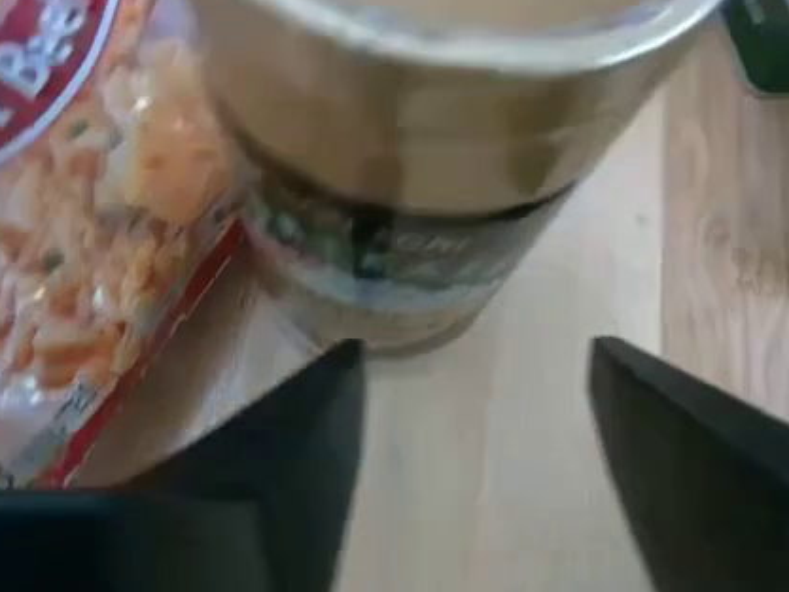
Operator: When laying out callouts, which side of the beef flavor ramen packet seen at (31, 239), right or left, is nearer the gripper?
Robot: Right.
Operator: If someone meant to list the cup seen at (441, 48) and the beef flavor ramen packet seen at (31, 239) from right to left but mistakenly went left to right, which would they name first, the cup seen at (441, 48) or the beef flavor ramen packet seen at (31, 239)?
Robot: The beef flavor ramen packet.
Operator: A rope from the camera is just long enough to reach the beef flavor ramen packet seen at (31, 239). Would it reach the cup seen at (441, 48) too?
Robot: Yes.
